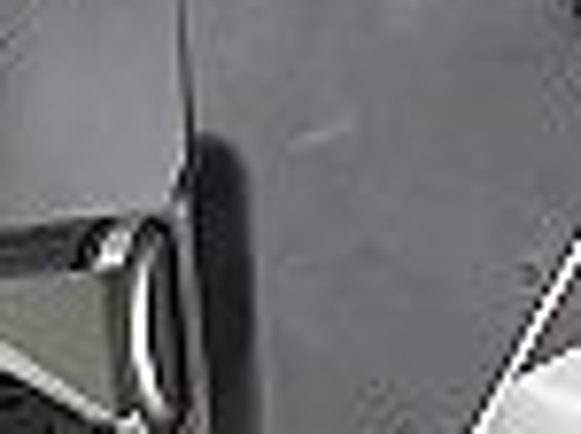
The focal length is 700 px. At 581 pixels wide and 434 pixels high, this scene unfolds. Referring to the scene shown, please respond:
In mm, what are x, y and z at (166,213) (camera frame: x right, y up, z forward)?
(-77, 2, 427)

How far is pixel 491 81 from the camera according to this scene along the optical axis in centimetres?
40.5

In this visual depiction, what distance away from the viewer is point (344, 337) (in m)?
0.389

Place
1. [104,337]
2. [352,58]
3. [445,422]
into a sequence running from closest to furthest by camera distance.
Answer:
[104,337] → [445,422] → [352,58]

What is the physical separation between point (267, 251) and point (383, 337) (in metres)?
0.079

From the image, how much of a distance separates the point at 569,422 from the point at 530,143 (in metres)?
0.363

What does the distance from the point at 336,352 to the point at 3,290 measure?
0.622ft

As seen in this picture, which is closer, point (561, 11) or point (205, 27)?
point (561, 11)

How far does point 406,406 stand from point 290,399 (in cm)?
6.1

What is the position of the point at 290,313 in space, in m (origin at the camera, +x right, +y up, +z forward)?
(-0.001, -0.055, 0.395)

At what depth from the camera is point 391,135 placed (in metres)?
0.407

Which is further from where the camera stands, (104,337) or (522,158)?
(522,158)

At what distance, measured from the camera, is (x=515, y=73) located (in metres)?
0.403

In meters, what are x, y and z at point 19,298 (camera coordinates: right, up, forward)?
(-0.111, -0.033, 0.274)

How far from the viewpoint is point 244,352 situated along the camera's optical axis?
1.291ft

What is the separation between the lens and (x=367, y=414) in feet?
1.245

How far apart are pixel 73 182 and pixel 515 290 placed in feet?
0.963

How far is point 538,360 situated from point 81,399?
0.839ft

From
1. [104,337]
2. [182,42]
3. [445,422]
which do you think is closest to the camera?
[104,337]

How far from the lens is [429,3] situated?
1.371 feet

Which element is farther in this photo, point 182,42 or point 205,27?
point 182,42

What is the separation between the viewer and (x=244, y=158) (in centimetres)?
41.7

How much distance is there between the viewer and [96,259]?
0.338 meters
